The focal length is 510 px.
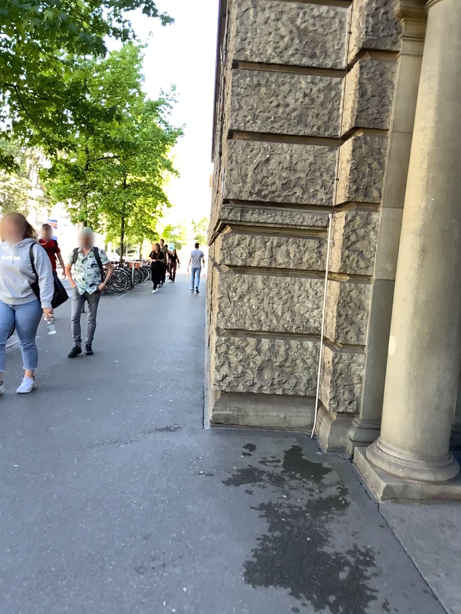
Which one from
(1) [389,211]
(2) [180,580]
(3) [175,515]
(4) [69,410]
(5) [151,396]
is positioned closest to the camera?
(2) [180,580]

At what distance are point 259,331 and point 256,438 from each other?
833mm

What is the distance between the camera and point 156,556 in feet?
7.75

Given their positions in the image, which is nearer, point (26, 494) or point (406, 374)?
point (26, 494)

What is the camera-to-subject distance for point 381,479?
3.11m

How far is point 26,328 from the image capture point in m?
4.65

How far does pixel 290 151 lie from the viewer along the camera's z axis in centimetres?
392

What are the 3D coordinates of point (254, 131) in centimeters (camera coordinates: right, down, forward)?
(17, -132, 388)

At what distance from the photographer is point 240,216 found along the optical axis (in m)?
3.93

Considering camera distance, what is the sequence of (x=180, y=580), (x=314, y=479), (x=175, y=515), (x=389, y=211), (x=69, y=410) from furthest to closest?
(x=69, y=410)
(x=389, y=211)
(x=314, y=479)
(x=175, y=515)
(x=180, y=580)

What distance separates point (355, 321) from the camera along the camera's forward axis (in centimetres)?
368

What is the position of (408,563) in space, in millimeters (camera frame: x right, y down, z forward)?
(838, 1227, 2426)

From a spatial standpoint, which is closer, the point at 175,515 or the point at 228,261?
the point at 175,515

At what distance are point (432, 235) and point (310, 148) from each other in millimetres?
1378

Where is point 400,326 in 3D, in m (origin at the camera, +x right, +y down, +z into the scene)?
(1.05, 0.13, 3.17)

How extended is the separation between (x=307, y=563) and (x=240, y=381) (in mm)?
1852

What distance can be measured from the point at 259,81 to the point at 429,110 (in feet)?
4.53

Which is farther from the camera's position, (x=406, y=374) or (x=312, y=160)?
(x=312, y=160)

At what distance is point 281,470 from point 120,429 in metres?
1.29

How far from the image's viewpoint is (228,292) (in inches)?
157

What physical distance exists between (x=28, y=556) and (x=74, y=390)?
256 centimetres

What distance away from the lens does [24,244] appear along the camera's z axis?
14.9 feet

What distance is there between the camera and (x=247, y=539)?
2.55 m
